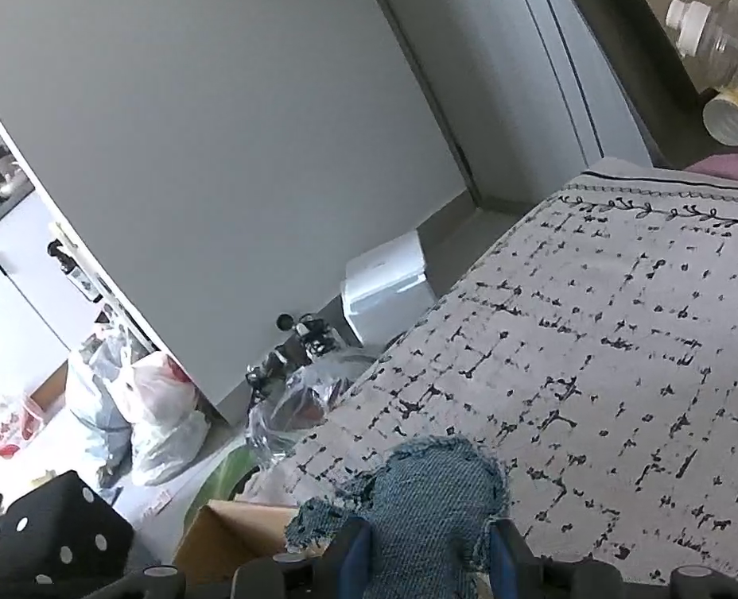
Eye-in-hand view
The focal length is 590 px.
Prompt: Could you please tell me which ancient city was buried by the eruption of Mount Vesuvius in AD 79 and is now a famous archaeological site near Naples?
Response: The city was Pompeii, which was buried along with neighbouring Herculaneum.

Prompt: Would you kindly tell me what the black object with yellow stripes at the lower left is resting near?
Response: The black object at the lower left actually has white dots rather than yellow stripes, and it is near an open cardboard box.

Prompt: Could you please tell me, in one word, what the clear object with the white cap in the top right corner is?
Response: Bottle

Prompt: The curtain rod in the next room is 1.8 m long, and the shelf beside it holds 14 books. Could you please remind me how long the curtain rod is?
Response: It is 1.8 m long.

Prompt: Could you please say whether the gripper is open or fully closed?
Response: The gripper is partly open, with its jaws on either side of a piece of frayed blue fabric.

Prompt: the spot at pixel x=434, y=501 vs point x=726, y=412, which is further away
Response: Point x=726, y=412.

